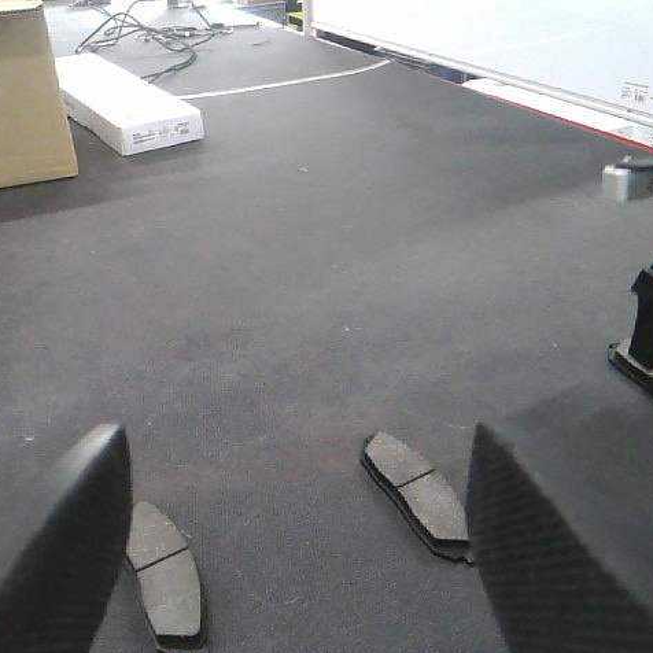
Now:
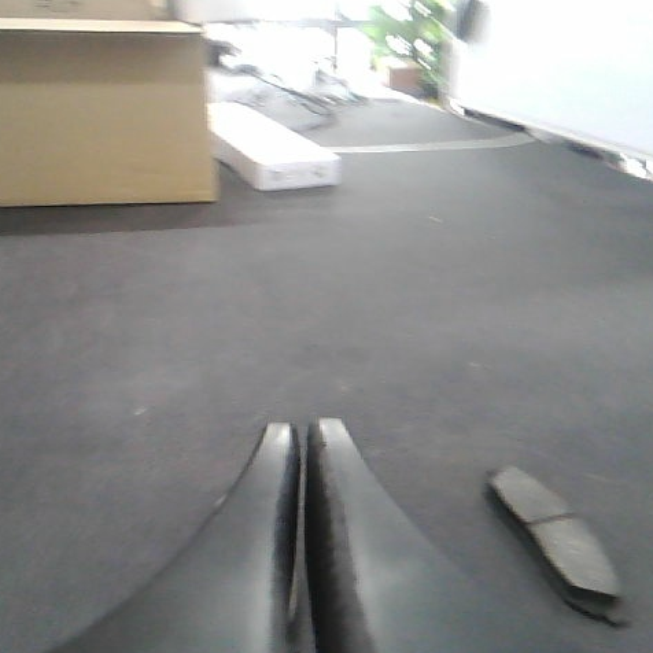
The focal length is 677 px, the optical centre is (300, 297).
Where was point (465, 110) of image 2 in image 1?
[321, 32]
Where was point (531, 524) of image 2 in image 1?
[398, 487]
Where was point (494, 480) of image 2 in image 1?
[367, 449]
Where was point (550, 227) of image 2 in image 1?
[410, 164]
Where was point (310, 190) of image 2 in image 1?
[176, 149]
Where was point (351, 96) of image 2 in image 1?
[207, 25]
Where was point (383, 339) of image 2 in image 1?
[261, 315]
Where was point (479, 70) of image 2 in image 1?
out of view
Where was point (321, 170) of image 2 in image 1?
[183, 126]
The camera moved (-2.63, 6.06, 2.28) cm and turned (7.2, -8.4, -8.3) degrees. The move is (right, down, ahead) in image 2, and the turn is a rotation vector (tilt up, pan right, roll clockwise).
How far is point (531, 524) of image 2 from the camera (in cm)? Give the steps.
In image 1: (398, 487)
Lens distortion: small
With the camera's turn undone = (398, 487) rotated by (-7.2, 8.4, 8.3) degrees = (472, 611)
Parallax in y = 611 - 524 = 87 px
Pixels from centre = 611 - 297 = 314 px
Depth = (focal length * move down - pixels from centre * move ahead) / parallax = (677 * 6.06 - 314 * 2.28) / 87 = (4102.62 - 715.92) / 87 = 3386.7 / 87 = 38.9 cm
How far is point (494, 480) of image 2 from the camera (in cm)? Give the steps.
In image 1: (367, 449)
Lens distortion: small
With the camera's turn undone = (367, 449) rotated by (-7.2, 8.4, 8.3) degrees = (443, 562)
Parallax in y = 562 - 480 = 82 px
Pixels from centre = 562 - 297 = 265 px
Depth = (focal length * move down - pixels from centre * move ahead) / parallax = (677 * 6.06 - 265 * 2.28) / 82 = (4102.62 - 604.2) / 82 = 3498.42 / 82 = 42.7 cm
